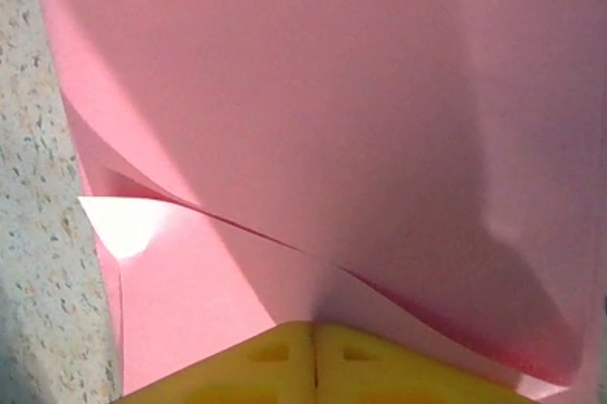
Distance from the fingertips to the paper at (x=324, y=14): 5.1 cm.
